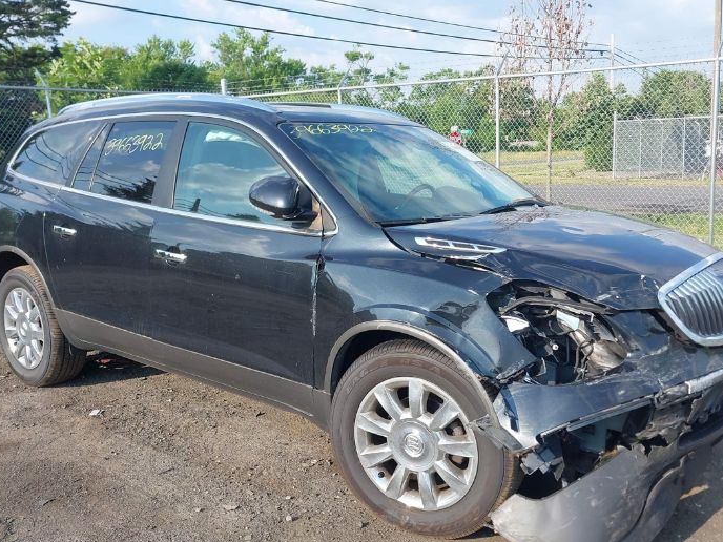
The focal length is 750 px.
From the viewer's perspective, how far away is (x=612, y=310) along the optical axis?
9.67ft

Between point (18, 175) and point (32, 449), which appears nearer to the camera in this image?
point (32, 449)

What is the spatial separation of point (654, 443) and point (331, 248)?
1648mm

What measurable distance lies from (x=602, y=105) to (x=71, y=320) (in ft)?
33.2

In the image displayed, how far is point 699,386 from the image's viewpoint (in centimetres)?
294

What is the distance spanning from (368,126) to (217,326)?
4.87 ft

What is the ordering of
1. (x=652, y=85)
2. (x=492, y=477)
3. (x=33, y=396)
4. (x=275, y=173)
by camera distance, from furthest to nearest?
(x=652, y=85), (x=33, y=396), (x=275, y=173), (x=492, y=477)

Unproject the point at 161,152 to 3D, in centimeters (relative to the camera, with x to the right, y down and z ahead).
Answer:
(-118, -70, 445)

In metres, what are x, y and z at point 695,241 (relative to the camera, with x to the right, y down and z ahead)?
(1.70, -0.15, 3.75)

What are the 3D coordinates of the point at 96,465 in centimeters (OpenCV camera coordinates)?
(-144, 106, 409)

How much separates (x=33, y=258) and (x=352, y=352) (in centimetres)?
283

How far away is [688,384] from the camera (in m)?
2.90

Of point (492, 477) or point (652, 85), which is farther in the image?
point (652, 85)

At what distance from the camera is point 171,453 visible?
13.9ft

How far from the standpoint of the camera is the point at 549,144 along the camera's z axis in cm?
1209

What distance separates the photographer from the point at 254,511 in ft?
11.6

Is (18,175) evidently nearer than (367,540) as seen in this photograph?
No

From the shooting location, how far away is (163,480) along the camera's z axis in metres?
3.89

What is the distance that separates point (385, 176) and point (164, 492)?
6.51ft

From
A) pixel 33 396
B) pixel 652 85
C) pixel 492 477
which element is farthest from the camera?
pixel 652 85

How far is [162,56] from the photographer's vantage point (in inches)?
2528

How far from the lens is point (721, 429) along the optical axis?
3.15 meters

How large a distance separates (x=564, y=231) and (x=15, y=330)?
13.5 ft
